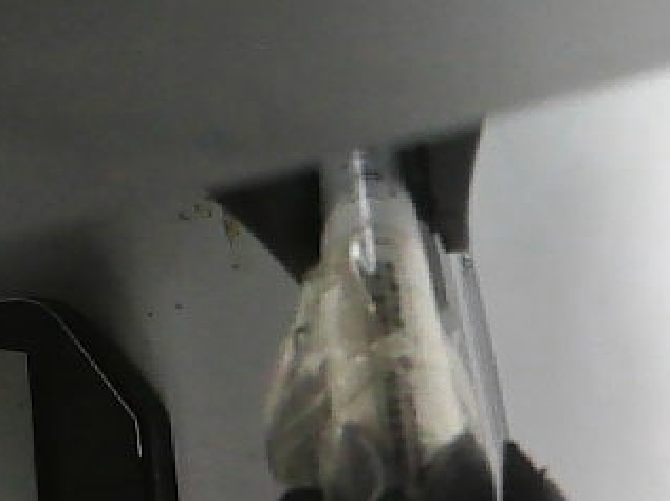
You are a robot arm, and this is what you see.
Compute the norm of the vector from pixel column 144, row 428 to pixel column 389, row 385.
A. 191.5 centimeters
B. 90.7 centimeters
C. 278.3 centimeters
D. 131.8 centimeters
B

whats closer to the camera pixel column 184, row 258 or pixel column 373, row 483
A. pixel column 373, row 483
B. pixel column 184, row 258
A

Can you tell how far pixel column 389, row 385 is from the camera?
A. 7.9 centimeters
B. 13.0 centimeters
B

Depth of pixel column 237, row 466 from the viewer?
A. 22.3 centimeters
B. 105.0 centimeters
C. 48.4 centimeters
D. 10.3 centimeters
B

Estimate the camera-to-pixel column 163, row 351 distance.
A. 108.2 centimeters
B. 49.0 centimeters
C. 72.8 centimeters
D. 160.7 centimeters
A

